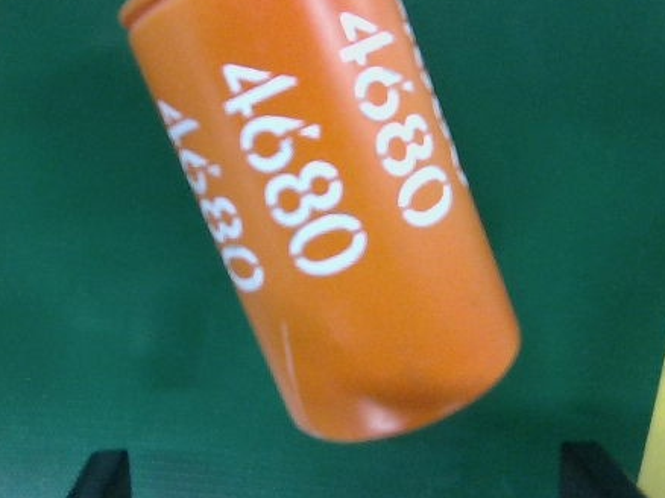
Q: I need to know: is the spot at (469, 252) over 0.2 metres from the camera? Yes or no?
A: no
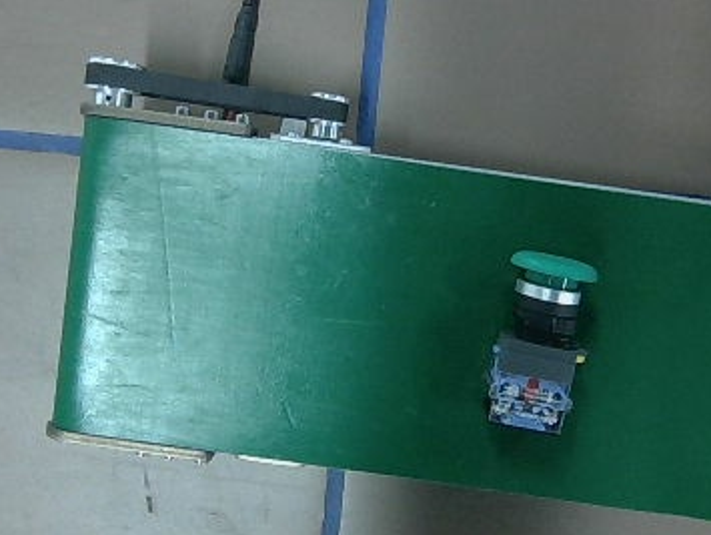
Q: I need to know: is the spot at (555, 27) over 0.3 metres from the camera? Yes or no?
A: yes
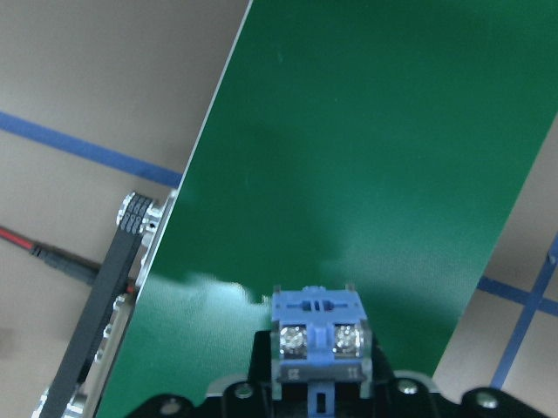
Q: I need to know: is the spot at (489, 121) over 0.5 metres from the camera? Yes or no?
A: no
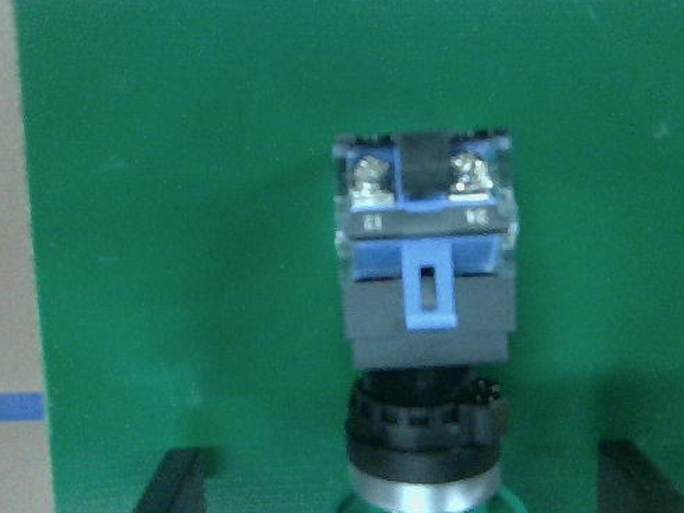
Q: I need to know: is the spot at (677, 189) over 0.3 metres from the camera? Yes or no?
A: no
